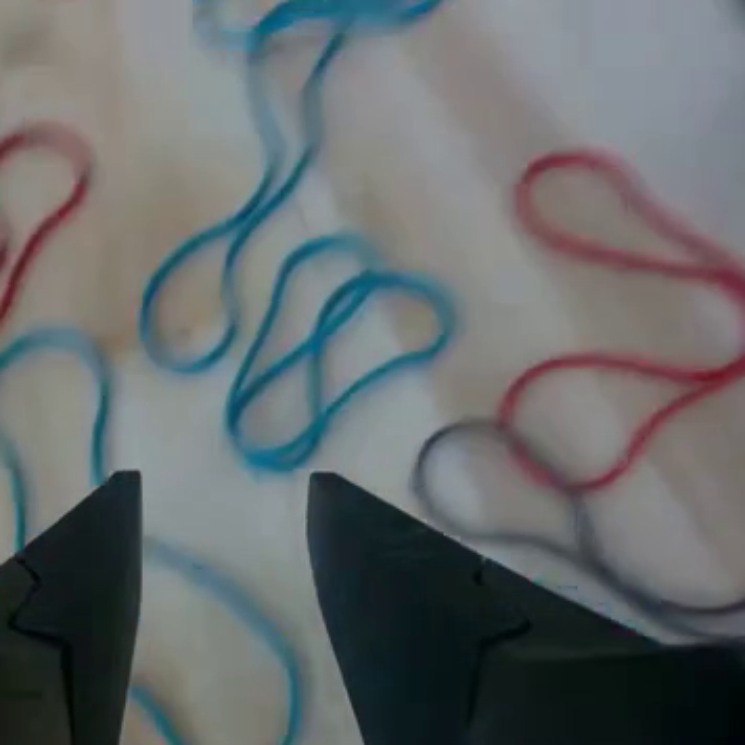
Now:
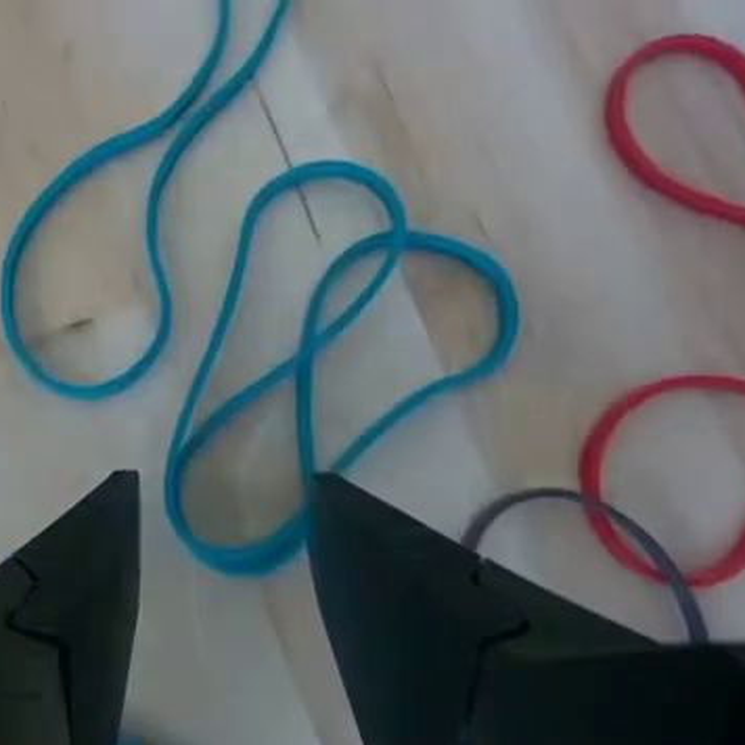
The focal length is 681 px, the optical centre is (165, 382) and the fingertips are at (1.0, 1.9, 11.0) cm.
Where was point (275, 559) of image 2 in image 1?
[295, 462]
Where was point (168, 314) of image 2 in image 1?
[234, 324]
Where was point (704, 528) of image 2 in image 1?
[590, 452]
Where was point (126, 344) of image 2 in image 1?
[205, 343]
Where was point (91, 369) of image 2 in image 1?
[186, 356]
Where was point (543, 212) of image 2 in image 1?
[474, 258]
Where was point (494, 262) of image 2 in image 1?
[438, 288]
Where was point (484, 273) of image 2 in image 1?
[431, 294]
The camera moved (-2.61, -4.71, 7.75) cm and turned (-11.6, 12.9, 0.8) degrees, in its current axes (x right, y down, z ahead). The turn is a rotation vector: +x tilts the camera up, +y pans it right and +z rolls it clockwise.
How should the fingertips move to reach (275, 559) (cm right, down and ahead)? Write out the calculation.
Same point in image 1: (295, 462)
Lens distortion: small
Without the rotation = (295, 462) rotated by (11.6, -12.9, -0.8) degrees = (140, 322)
Parallax in y = 322 - 559 = -237 px
Pixels from centre = 322 - 382 = -60 px
Depth = (focal length * move down - pixels from centre * move ahead) / parallax = (681 * (-4.71) - (-60) * 7.75) / (-237) = (-3207.51 - (-465)) / (-237) = -2742.51 / (-237) = 11.6 cm
Right of the camera = (x - centre x) * depth / focal length = (275 - 165) * 11.6 / 681 = 1.9 cm
Down from the camera = (y - centre y) * depth / focal length = (559 - 382) * 11.6 / 681 = 3.0 cm
Offset = (right, down, depth) - fingertips = (1.9, 3.0, 11.6) - (1.0, 1.9, 11.0) = (0.9, 1.1, 0.6) cm
If I closed now, would that point be between the fingertips? maybe
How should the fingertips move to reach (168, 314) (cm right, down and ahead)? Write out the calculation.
Same point in image 1: (234, 324)
Lens distortion: small
Without the rotation = (234, 324) rotated by (11.6, -12.9, -0.8) degrees = (77, 180)
Parallax in y = 180 - 314 = -134 px
Pixels from centre = 180 - 382 = -202 px
Depth = (focal length * move down - pixels from centre * move ahead) / parallax = (681 * (-4.71) - (-202) * 7.75) / (-134) = (-3207.51 - (-1565.5)) / (-134) = -1642.01 / (-134) = 12.3 cm
Right of the camera = (x - centre x) * depth / focal length = (168 - 165) * 12.3 / 681 = 0.1 cm
Down from the camera = (y - centre y) * depth / focal length = (314 - 382) * 12.3 / 681 = -1.2 cm
Offset = (right, down, depth) - fingertips = (0.1, -1.2, 12.3) - (1.0, 1.9, 11.0) = (-0.9, -3.1, 1.3) cm
If I closed now, would that point be between the fingertips? no
